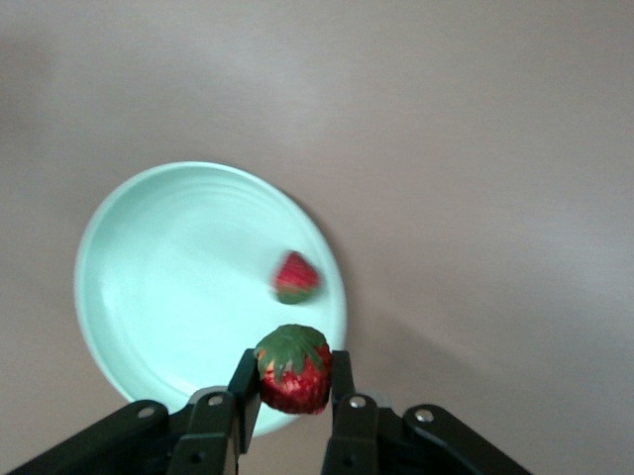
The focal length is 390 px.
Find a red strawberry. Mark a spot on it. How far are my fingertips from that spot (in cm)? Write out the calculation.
Where the fingertips would meet: pixel (296, 386), depth ~ 16.4 cm
Red strawberry: pixel (293, 355), depth ~ 14.0 cm
Forward = object depth - fingertip depth = 14.0 - 16.4 = -2.4 cm
Right of the fingertips ~ 0.1 cm
Down from the fingertips ~ -2.1 cm
Distance = sqrt(forward**2 + right**2 + down**2) = sqrt((-2.4)**2 + 0.1**2 + (-2.1)**2) = 3.2 cm
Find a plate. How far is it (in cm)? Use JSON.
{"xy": [181, 252], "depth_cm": 28.9}
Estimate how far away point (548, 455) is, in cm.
25.9
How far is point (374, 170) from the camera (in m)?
0.26
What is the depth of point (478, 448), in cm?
9.6
